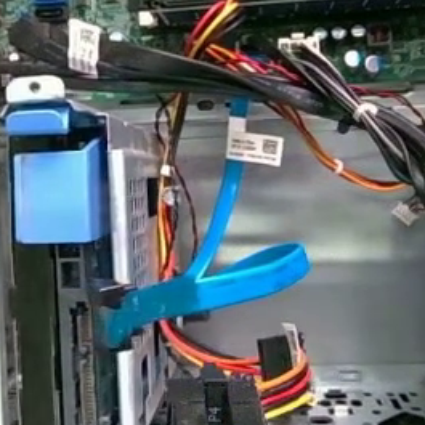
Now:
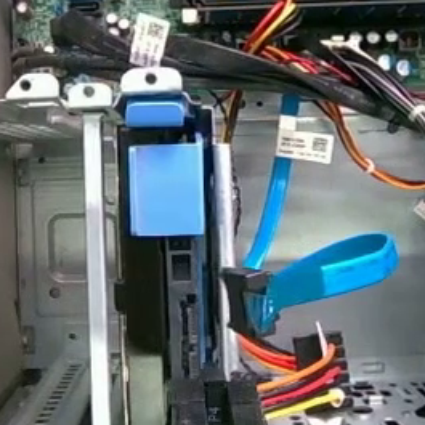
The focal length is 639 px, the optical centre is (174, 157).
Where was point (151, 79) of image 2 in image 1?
[35, 87]
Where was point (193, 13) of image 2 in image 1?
[148, 15]
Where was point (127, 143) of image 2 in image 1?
[14, 151]
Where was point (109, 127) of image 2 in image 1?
[3, 135]
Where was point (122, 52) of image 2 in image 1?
[62, 58]
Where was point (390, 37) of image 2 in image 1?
[357, 32]
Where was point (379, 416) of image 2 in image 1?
out of view
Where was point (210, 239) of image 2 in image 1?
[105, 246]
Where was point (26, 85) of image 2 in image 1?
out of view
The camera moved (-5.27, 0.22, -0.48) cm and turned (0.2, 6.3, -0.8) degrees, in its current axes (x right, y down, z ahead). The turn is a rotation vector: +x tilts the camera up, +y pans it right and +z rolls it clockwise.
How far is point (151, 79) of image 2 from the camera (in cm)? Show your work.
Same point in image 1: (35, 87)
Lens distortion: small
With the camera's turn undone = (35, 87) rotated by (-0.2, -6.3, 0.8) degrees = (-40, 85)
Disparity in x = -40 − 151 = -191 px
Pixels from centre = -40 − 174 = -214 px
Depth = (focal length × move right − pixels from centre × move ahead) ÷ disparity = (639 × (-5.27) − (-214) × (-0.48)) ÷ (-191) = (-3367.53 − 102.72) ÷ (-191) = -3470.25 ÷ (-191) = 18.2 cm
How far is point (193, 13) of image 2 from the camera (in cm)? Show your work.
Same point in image 1: (148, 15)
Lens distortion: small
With the camera's turn undone = (148, 15) rotated by (-0.2, -6.3, 0.8) degrees = (79, 15)
Disparity in x = 79 − 193 = -114 px
Pixels from centre = 79 − 174 = -95 px
Depth = (focal length × move right − pixels from centre × move ahead) ÷ disparity = (639 × (-5.27) − (-95) × (-0.48)) ÷ (-114) = (-3367.53 − 45.6) ÷ (-114) = -3413.13 ÷ (-114) = 29.9 cm
